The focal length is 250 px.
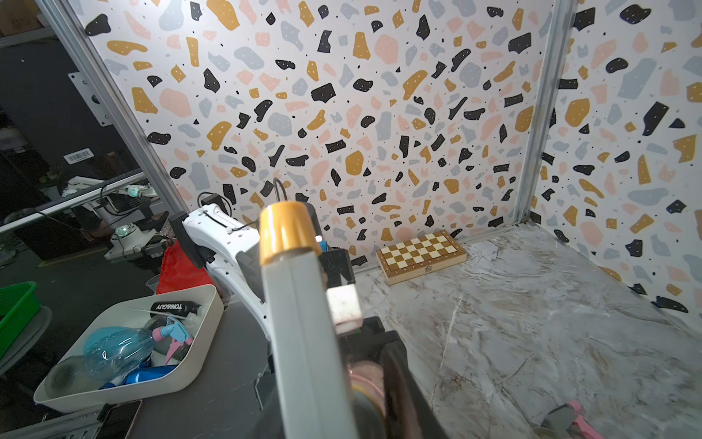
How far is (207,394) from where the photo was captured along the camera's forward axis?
55.4 centimetres

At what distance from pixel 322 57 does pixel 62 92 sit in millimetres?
605

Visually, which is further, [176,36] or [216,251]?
[176,36]

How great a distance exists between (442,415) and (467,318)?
0.21 m

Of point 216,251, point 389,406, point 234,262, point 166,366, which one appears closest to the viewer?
point 389,406

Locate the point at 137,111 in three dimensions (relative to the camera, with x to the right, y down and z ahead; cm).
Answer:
(-46.1, -22.0, 54.3)

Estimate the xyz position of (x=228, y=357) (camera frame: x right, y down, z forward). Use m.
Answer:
(-0.293, 0.326, 0.614)

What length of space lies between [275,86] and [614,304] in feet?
2.93

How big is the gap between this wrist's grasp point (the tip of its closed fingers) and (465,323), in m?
0.58

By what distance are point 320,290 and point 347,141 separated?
25.00 inches

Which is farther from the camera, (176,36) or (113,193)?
(113,193)

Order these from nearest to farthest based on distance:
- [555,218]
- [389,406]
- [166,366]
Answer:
[389,406] → [166,366] → [555,218]

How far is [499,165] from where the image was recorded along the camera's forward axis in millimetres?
762

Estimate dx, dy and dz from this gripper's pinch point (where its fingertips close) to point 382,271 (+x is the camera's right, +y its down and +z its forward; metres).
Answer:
(0.109, 0.099, 0.644)

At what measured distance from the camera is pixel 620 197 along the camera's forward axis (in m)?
0.56

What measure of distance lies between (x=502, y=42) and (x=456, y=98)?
0.483 feet

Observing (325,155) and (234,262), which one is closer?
(234,262)

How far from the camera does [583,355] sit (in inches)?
18.88

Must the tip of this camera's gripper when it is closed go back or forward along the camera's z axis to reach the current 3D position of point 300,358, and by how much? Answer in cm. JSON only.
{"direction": "back", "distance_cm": 3.7}

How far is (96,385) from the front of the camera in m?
0.57

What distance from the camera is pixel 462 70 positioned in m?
0.62

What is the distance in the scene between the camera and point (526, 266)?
670mm

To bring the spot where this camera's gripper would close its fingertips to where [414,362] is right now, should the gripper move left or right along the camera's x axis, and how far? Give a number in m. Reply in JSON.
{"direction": "right", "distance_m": 0.147}

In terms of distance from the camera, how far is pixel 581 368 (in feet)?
1.52

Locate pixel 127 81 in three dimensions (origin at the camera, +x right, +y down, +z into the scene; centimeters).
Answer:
(-46.0, -26.8, 51.6)

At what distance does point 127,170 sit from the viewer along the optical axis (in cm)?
67.7

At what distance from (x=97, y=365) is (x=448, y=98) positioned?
1.02m
